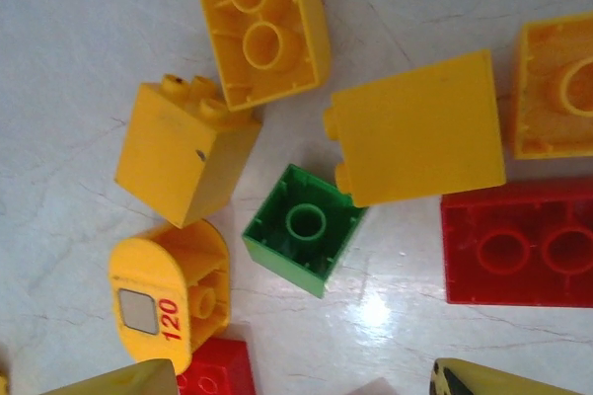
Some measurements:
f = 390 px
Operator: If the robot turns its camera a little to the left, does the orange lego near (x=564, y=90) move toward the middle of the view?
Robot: No
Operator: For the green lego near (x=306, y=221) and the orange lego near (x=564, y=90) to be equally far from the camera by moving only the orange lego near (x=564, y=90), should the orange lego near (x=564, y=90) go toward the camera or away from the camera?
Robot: Away from the camera
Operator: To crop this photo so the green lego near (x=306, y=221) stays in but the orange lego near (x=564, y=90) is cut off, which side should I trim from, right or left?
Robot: Right
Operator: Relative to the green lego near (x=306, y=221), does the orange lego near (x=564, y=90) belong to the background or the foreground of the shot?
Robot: The foreground
